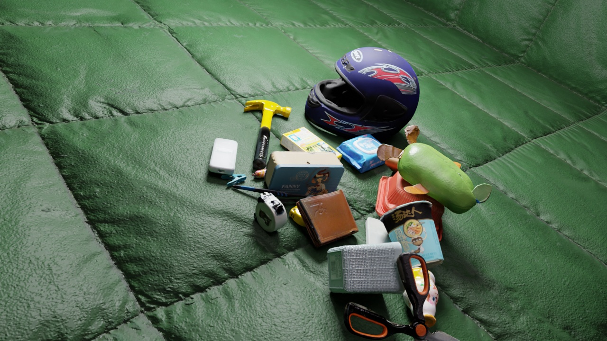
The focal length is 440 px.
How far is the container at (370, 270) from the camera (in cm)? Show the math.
Edge pixels: (328, 267), (397, 267)
Physical size ≈ 12.3 cm
Apparent size = 397 - 328 = 69 px
Depth = focal length · physical size / apparent size = 440 · 12.3 / 69 = 78.4 cm
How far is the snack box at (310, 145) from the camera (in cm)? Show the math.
Edge pixels: (280, 144), (341, 154)
Physical size ≈ 15.8 cm
Apparent size = √((341 - 280)² + (154 - 144)²) = 62 px
Depth = focal length · physical size / apparent size = 440 · 15.8 / 62 = 112.1 cm
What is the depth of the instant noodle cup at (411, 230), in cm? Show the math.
Edge pixels: (415, 201), (430, 267)
Physical size ≈ 13.6 cm
Apparent size = √((430 - 415)² + (267 - 201)²) = 68 px
Depth = focal length · physical size / apparent size = 440 · 13.6 / 68 = 88.0 cm
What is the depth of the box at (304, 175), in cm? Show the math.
Edge pixels: (265, 172), (342, 174)
Physical size ≈ 17.2 cm
Apparent size = √((342 - 265)² + (174 - 172)²) = 77 px
Depth = focal length · physical size / apparent size = 440 · 17.2 / 77 = 98.3 cm
